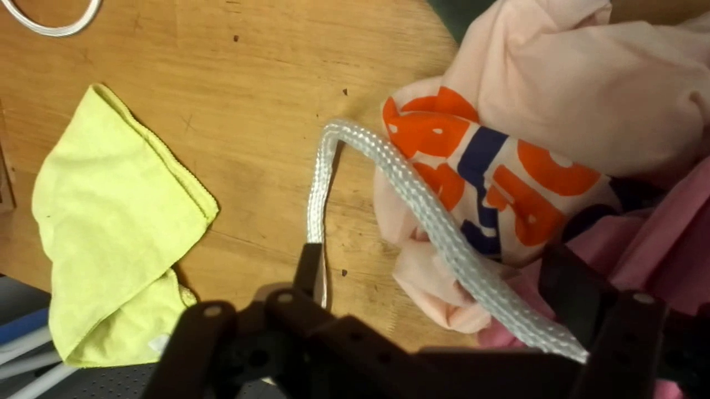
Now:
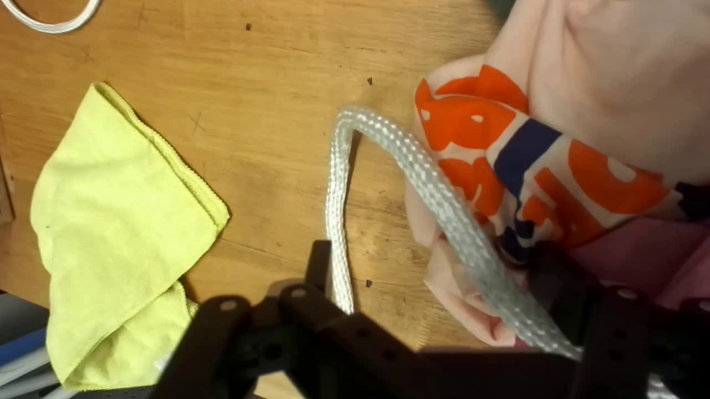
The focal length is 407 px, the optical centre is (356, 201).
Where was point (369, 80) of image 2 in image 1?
[344, 90]
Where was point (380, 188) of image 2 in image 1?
[354, 187]
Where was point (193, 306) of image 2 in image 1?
[185, 291]
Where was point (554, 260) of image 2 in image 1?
on the gripper
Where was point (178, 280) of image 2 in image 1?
[171, 268]
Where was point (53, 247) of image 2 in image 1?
[54, 235]
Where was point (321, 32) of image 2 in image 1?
[302, 46]
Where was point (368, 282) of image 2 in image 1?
[344, 272]
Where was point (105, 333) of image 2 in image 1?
[103, 316]
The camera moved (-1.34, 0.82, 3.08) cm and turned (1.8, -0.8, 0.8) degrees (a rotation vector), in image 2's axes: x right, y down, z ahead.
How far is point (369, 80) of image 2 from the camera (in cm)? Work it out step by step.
Same point in image 1: (344, 90)
Lens distortion: small
Corrected for the turn = (344, 90) rotated by (-1.8, 0.8, -0.8) degrees = (348, 104)
Shift in y = 104 - 80 = 24 px
Pixels from centre = 104 - 201 = -97 px
Depth = (focal length * move down - pixels from centre * move ahead) / shift = (407 * 0.82 - (-97) * 3.08) / 24 = (333.74 - (-298.76)) / 24 = 632.5 / 24 = 26.4 cm
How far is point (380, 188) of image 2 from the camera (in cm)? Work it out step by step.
Same point in image 1: (354, 187)
Lens distortion: small
Corrected for the turn = (354, 187) rotated by (-1.8, 0.8, -0.8) degrees = (360, 200)
Shift in x = 360 - 380 = -20 px
Pixels from centre = 360 - 356 = 4 px
Depth = (focal length * move right - pixels from centre * move ahead) / shift = (407 * (-1.34) - 4 * 3.08) / (-20) = (-545.38 - 12.32) / (-20) = -557.7 / (-20) = 27.9 cm
